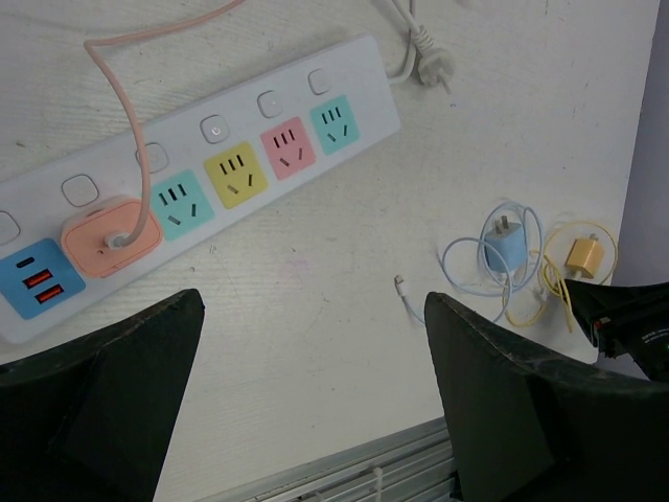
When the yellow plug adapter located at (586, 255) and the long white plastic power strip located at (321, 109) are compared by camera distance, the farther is the yellow plug adapter.
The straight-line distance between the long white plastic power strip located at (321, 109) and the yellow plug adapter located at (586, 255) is 18.0 inches.
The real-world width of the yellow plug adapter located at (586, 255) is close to 1.7 inches.
